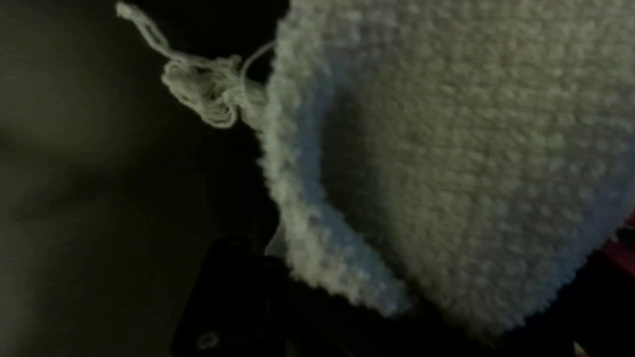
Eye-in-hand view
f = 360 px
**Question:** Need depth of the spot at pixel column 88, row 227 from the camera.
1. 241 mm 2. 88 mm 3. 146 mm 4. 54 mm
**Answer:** 3

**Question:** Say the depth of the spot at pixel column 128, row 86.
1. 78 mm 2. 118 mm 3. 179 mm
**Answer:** 2

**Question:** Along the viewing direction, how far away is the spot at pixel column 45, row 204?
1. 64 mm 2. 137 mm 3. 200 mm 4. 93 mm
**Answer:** 2

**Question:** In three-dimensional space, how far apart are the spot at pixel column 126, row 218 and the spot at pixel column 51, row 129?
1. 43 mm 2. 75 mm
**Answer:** 1

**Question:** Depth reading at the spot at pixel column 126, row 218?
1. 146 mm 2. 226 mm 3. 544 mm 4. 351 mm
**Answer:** 1

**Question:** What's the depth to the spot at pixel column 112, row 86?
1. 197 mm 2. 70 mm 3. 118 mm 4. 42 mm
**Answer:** 3

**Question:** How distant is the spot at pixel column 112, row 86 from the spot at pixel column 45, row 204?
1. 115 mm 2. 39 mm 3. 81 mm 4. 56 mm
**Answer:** 4

